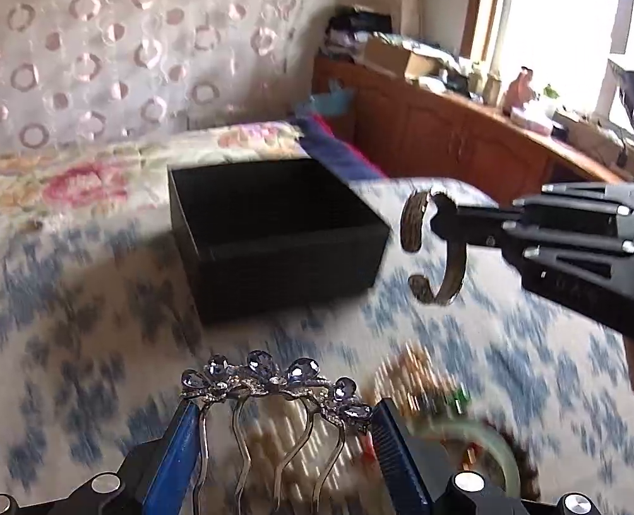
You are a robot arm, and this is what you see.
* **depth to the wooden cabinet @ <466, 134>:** 142.3 cm
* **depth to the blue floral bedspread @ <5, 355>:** 18.3 cm
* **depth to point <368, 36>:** 178.0 cm
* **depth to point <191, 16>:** 163.6 cm
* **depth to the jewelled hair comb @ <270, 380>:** 11.8 cm
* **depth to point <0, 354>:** 18.2 cm
